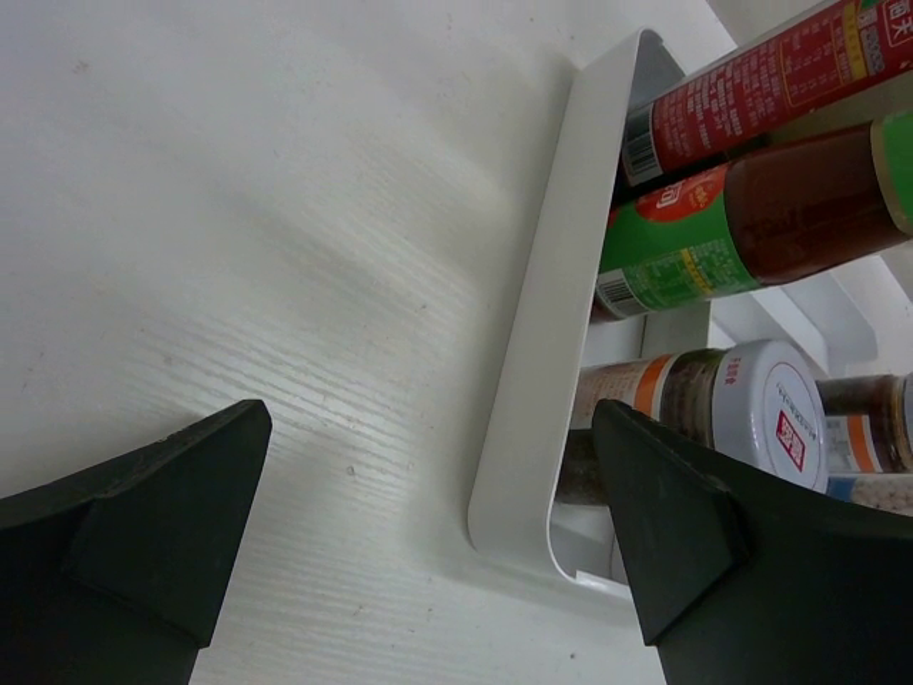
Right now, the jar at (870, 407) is 29.8 centimetres from the gripper tips.
